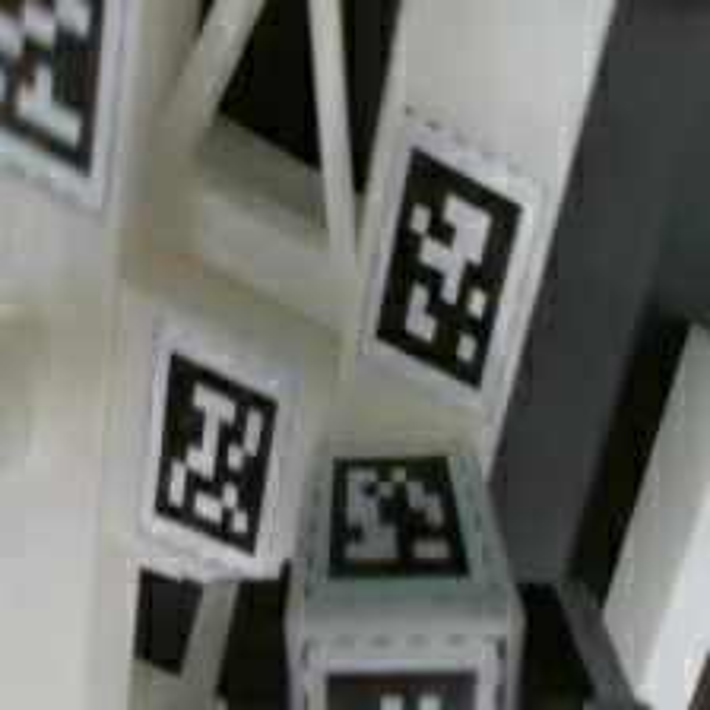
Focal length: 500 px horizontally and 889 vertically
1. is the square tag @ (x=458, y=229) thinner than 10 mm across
No
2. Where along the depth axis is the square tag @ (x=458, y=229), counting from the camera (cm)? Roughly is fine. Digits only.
9
